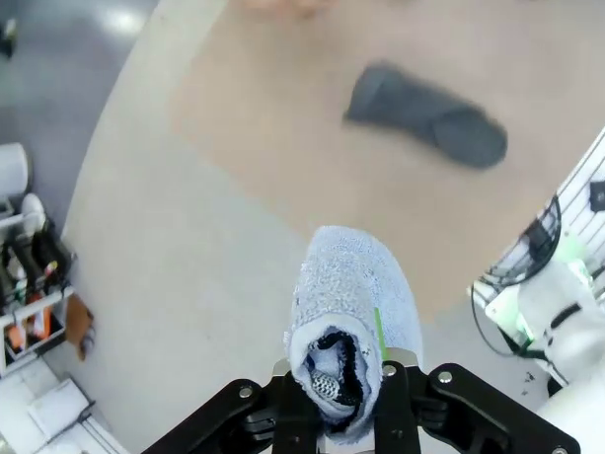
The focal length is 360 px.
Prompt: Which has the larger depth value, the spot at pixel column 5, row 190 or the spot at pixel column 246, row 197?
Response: The spot at pixel column 5, row 190

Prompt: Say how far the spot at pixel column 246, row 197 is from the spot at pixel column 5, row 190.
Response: Approx. 1.99 m

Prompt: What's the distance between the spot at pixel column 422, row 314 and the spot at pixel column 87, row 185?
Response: Approx. 2.08 m

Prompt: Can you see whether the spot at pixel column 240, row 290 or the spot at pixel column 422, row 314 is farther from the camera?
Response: The spot at pixel column 240, row 290

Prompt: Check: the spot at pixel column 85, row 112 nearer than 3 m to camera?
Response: Yes

